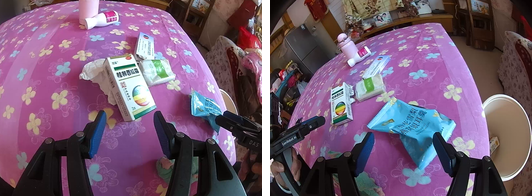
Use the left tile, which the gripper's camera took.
The green-striped medicine box at pixel 129,86 width, in centimeters? 5.5
Report the longest visible dimension of the green-striped medicine box at pixel 129,86. [centimeters] 10.0
Estimate the distance between the camera and the green-striped medicine box at pixel 129,86. [centimeters] 16.5
